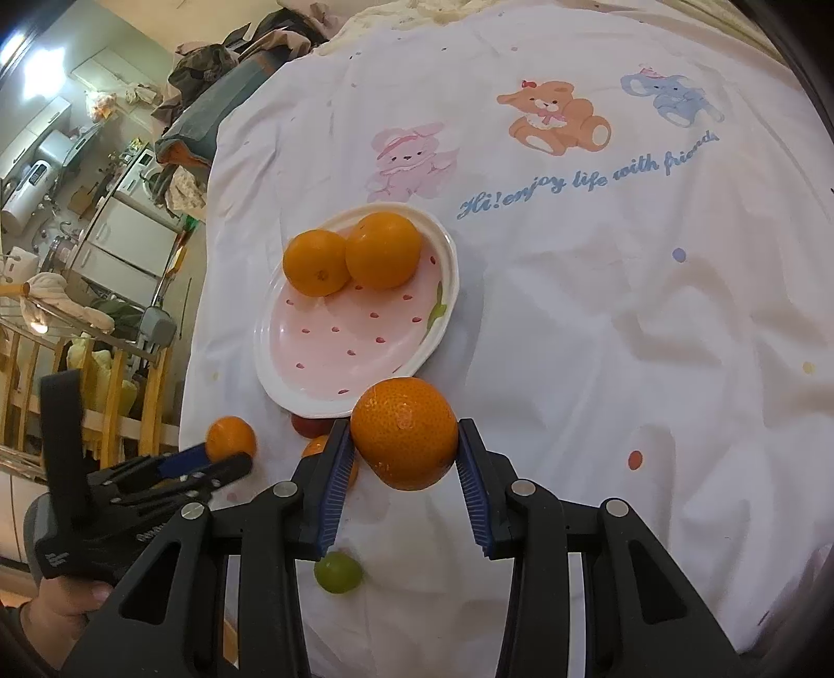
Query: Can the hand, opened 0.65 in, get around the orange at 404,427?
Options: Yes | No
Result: No
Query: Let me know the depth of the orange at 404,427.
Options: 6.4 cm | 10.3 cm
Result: 10.3 cm
